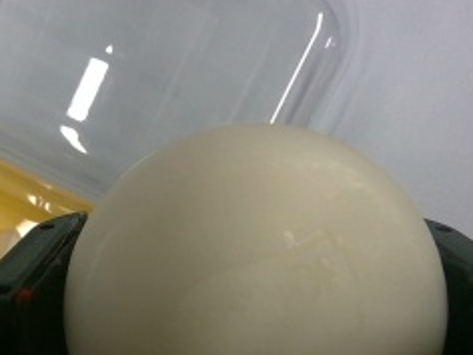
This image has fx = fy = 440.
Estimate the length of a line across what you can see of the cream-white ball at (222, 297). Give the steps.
Actual size ≈ 6.4 cm
Endpoints: (67, 297), (443, 297)
Size in pixels = 443 − 67 = 376 px
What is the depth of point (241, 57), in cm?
15.5
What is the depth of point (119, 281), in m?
0.07
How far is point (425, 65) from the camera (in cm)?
15.0
